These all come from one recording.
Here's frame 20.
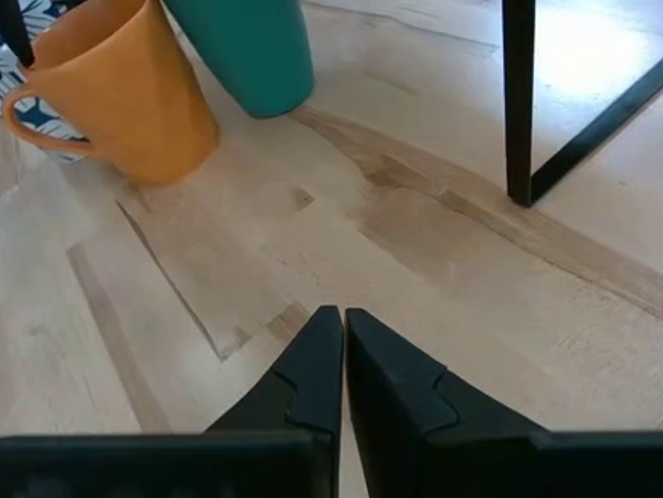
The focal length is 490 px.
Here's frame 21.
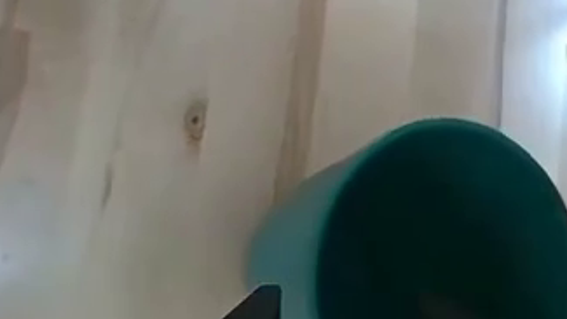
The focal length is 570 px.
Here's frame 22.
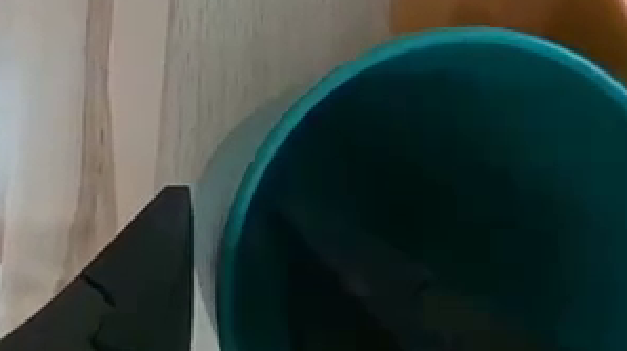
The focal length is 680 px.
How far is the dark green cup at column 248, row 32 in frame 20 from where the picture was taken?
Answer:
276 mm
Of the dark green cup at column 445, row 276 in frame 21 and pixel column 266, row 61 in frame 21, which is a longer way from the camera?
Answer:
Pixel column 266, row 61 in frame 21
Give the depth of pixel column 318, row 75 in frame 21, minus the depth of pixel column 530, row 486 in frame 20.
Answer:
204 mm
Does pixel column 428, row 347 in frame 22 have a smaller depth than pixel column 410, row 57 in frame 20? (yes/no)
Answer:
Yes
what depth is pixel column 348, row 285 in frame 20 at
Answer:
226 mm
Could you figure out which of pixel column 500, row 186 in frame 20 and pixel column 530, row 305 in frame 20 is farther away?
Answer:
Pixel column 500, row 186 in frame 20
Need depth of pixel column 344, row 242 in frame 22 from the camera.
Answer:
90 mm
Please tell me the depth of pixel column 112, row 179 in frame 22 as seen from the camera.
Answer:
332 mm
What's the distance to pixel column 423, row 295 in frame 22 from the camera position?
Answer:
78 mm
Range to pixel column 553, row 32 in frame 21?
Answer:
293 mm
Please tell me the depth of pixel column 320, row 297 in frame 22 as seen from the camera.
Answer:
88 mm
